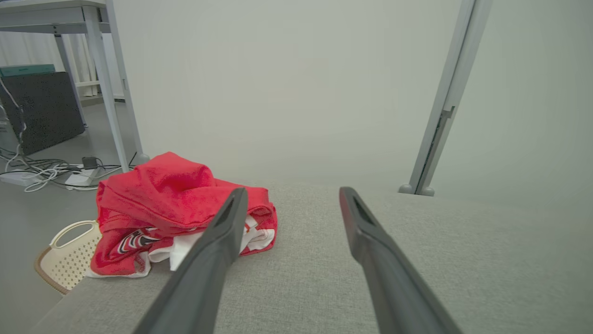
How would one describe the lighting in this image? Bright, soft and even
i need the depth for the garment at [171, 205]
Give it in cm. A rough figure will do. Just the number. 21
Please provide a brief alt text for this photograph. Robot gripper facing crumpled fabric on a grey surface
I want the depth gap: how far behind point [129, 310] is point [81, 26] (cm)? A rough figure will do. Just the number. 77
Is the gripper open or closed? Open
